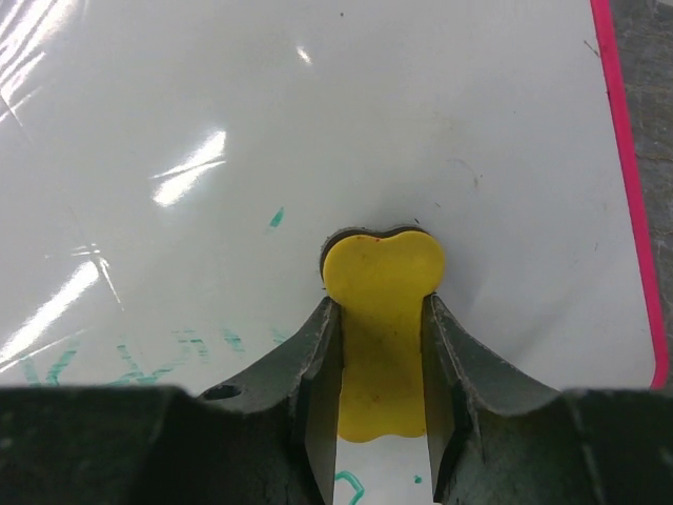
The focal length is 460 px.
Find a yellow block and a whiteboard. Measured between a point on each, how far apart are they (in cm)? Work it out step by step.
Yellow block: at (382, 273), depth ≈ 13.6 cm
Whiteboard: at (181, 134), depth ≈ 13.1 cm
Difference in the image plane ≈ 7.1 cm
Depth difference = 13.6 − 13.1 = 0.5 cm
Straight-line distance = √(difference in the image plane² + depth difference²) = √(7.1² + 0.5²) = 7.1 cm
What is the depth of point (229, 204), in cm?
13.9
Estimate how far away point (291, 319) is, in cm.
15.0
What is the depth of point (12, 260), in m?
0.129
